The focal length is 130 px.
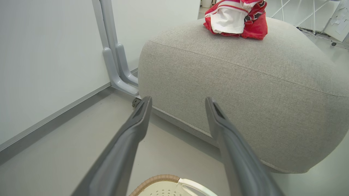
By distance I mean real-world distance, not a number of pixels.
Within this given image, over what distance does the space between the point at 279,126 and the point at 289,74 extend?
0.364 ft

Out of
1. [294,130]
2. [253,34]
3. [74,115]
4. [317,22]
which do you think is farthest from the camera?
[317,22]

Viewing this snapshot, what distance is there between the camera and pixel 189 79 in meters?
0.337

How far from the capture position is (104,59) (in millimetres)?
561

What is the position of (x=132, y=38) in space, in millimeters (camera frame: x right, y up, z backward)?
(-204, 277, -656)

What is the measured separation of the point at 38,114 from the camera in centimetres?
41.1

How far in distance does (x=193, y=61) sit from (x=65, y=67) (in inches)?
16.78

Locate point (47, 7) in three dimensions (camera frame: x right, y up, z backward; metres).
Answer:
(-0.347, 0.238, -0.340)

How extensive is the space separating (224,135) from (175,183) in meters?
0.248

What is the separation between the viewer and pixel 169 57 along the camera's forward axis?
1.162 feet

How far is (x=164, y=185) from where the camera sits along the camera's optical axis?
10.61 inches

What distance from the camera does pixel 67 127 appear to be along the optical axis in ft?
1.616

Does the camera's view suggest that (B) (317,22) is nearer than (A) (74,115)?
No

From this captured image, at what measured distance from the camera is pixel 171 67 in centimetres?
35.4

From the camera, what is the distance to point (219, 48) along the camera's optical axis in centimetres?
32.1

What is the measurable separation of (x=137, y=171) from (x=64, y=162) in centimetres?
23.0

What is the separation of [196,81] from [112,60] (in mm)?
428

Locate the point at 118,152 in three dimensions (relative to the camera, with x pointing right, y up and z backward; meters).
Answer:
(-0.026, -0.028, -0.063)

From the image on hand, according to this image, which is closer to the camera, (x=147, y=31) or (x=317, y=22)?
(x=147, y=31)

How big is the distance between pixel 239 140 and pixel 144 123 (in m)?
0.056

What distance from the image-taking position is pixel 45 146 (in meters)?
0.428

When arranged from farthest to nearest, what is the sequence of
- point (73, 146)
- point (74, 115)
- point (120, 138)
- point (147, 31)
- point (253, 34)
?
point (147, 31) → point (74, 115) → point (73, 146) → point (253, 34) → point (120, 138)

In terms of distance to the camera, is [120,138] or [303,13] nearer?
[120,138]
